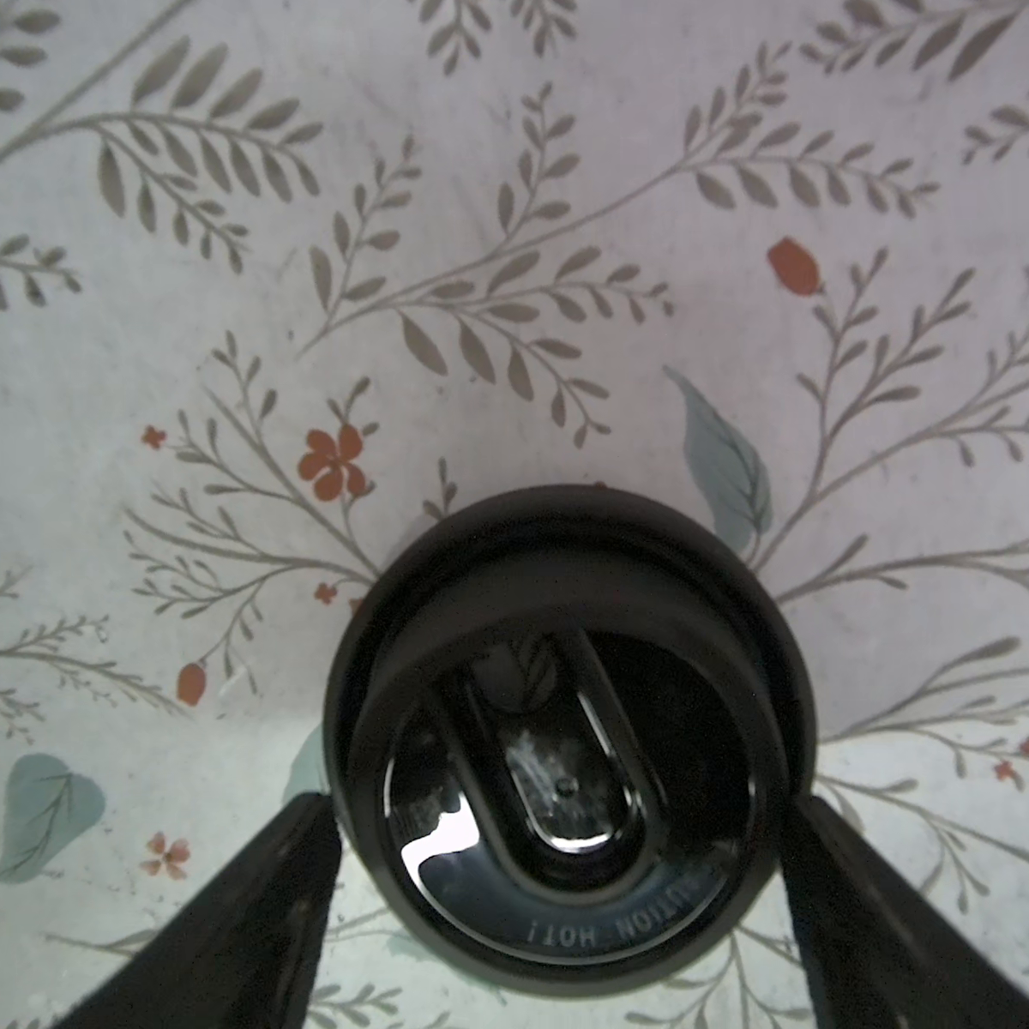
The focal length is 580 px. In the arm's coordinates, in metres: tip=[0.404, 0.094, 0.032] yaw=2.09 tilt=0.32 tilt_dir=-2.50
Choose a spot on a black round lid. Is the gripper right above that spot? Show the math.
Black round lid: at (571, 713)
Spot straight below the gripper: (562, 828)
Offset right in the image ≈ 0.001 m
Offset up in the image ≈ 0.019 m
Image right, in the arm's axes = (cos(yaw), sin(yaw)) = (cos(2.09), sin(2.09)) = (-0.496, 0.868)
Image up, in the arm's axes = (-sin(yaw), cos(yaw)) = (-0.868, -0.496)
Move = offset right × image right + offset up × image up = 0.001 × (-0.496, 0.868) + 0.019 × (-0.868, -0.496) = (-0.017, -0.009) m
New position = tip + move = (0.404, 0.094) + (-0.017, -0.009) = (0.387, 0.085) m
Distance to move = √((-0.017)² + (-0.009)²) = 0.019 m
Lined up (within 0.02 m)? 0.019 < 0.02, so yes
